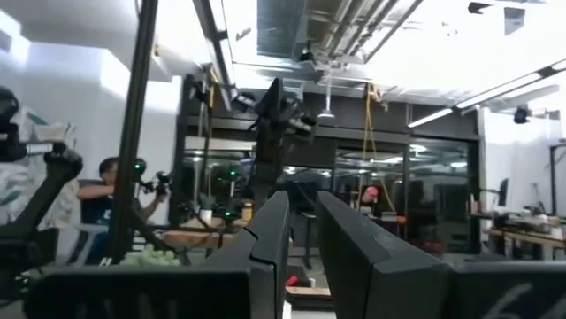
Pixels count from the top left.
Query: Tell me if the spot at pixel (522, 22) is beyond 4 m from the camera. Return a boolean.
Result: false
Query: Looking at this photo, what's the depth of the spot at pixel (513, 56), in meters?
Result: around 3.21 m
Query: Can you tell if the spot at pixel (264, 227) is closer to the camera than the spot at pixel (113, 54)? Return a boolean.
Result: true
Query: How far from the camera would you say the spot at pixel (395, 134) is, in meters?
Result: around 4.70 m
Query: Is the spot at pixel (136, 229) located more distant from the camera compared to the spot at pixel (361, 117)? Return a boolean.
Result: false
